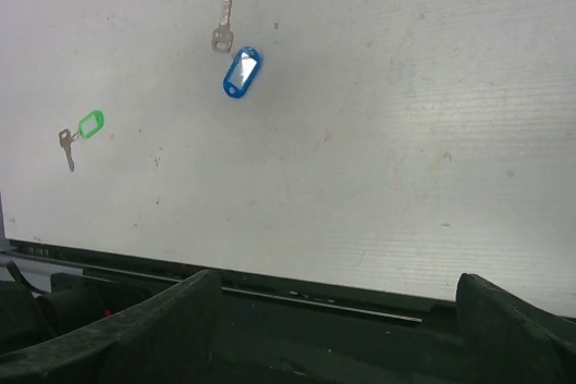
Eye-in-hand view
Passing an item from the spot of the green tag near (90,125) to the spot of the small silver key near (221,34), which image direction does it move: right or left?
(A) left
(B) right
B
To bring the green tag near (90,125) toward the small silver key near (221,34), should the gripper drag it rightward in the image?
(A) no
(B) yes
B
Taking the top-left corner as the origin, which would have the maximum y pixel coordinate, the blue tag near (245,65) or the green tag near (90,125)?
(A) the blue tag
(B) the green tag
B
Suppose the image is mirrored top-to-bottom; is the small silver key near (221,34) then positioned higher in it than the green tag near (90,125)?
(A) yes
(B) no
B
